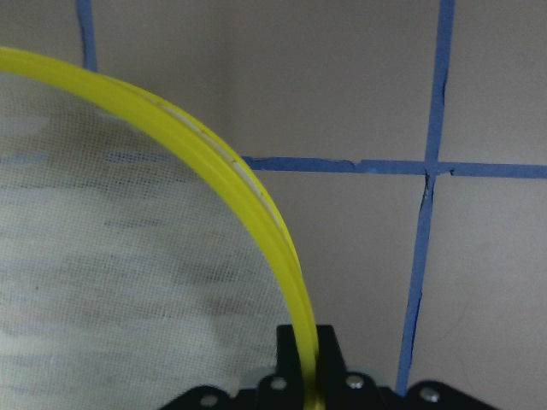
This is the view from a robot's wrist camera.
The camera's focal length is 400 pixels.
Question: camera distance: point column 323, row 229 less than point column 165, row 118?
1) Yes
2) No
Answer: 2)

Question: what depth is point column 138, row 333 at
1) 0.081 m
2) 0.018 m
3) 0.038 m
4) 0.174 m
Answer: 4)

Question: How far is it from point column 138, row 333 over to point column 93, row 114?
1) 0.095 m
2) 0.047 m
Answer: 1)

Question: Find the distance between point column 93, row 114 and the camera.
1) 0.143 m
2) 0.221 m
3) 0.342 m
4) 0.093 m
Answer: 1)

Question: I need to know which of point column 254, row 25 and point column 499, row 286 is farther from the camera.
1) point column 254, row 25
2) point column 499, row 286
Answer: 2)

